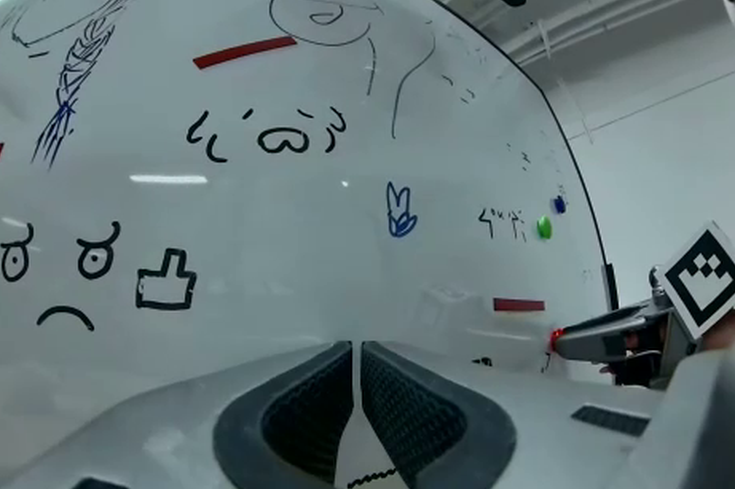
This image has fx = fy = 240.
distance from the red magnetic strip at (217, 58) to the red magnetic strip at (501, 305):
0.28 m
